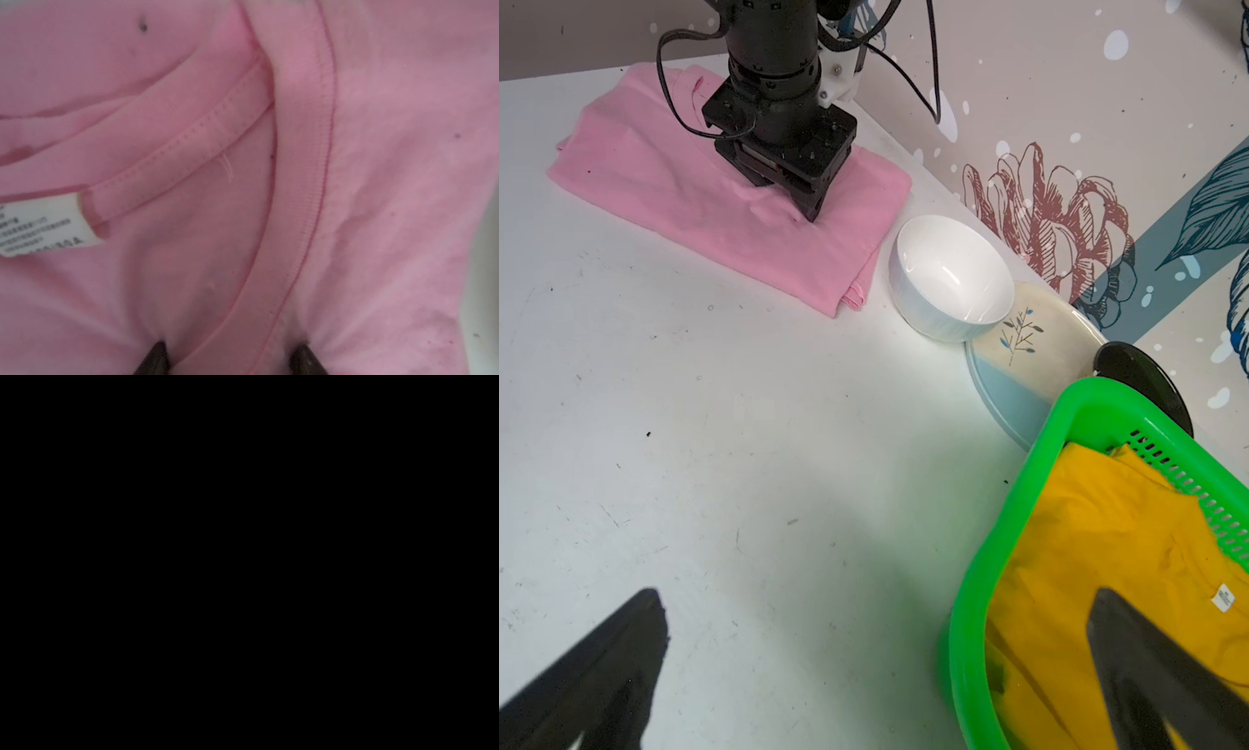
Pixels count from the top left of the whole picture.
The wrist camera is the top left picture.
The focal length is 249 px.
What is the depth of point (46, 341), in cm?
8.7
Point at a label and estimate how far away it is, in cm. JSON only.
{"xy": [36, 228], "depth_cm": 7.9}
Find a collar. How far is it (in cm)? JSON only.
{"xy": [304, 189], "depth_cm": 8.0}
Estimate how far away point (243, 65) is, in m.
0.078
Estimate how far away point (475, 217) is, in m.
0.087
